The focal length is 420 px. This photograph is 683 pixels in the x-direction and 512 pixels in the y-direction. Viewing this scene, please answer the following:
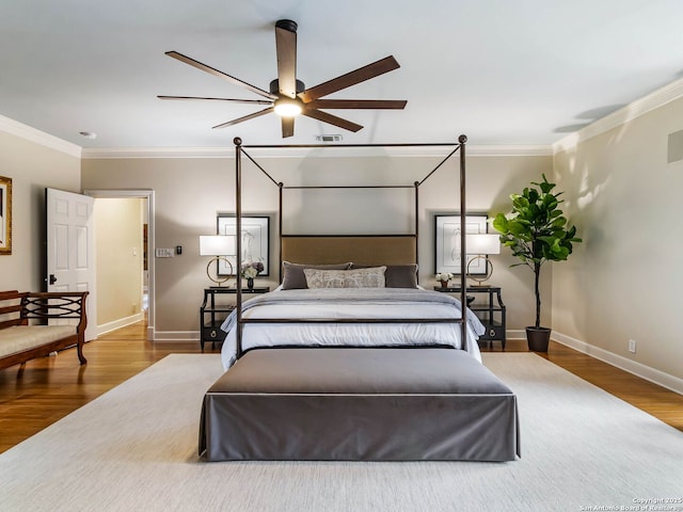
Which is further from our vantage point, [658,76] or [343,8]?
[658,76]

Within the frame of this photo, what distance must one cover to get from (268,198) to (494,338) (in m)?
3.43

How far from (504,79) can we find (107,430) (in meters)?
4.01

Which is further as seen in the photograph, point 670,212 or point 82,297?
point 82,297

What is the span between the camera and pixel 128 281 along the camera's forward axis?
23.2ft

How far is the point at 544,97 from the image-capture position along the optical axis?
3.89m

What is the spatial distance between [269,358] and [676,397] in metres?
3.29

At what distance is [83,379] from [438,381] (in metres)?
3.41

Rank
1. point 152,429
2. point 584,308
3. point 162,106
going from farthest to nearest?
point 584,308
point 162,106
point 152,429

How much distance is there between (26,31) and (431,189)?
14.5 feet

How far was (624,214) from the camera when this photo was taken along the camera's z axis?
13.8 feet

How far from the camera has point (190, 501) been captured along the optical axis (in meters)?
1.99

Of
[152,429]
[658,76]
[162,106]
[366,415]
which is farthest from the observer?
[162,106]

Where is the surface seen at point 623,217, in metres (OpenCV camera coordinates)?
(2.84, -0.39, 4.22)

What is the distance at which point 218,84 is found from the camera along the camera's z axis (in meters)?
3.57

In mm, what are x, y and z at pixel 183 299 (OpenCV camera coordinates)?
(-2153, 587, 5691)

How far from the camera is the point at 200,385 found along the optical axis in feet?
12.4

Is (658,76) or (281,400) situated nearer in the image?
(281,400)

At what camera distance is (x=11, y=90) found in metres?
3.68

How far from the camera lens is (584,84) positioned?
360 centimetres

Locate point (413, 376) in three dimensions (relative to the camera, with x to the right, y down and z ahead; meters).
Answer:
(0.42, 0.70, 2.43)

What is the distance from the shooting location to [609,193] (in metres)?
4.44

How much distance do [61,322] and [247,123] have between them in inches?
133
